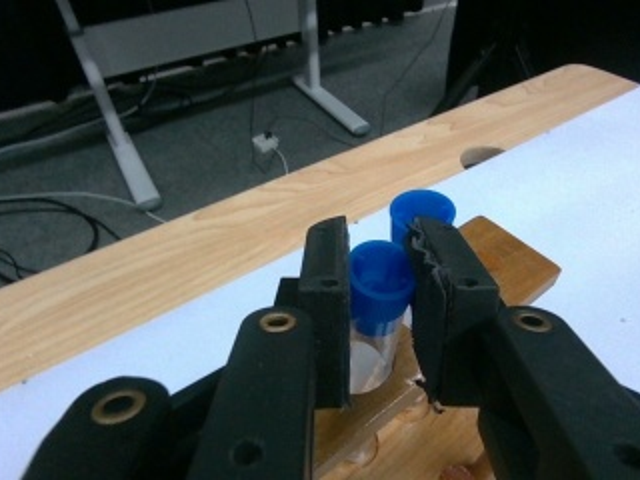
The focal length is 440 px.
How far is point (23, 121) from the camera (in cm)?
164.2
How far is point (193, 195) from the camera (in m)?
1.301
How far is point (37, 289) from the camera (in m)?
0.274
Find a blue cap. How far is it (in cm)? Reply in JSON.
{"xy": [381, 269], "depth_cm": 8.9}
